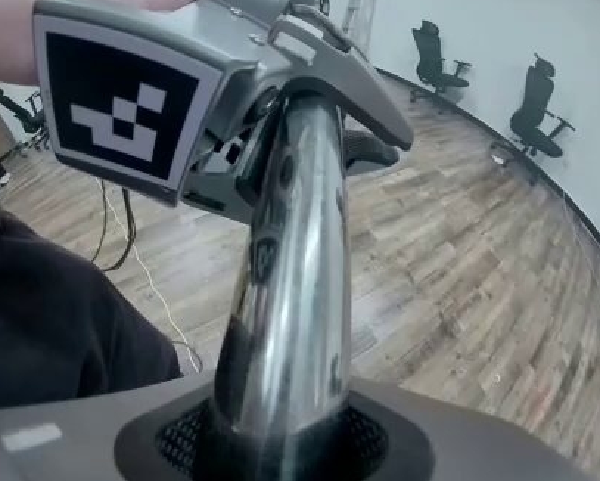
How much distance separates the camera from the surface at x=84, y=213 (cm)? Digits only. 112.2
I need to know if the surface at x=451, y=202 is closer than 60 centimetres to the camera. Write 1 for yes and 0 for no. 0
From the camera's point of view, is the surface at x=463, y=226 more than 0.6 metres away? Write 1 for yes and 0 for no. 1
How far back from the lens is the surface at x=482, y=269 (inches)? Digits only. 42.3
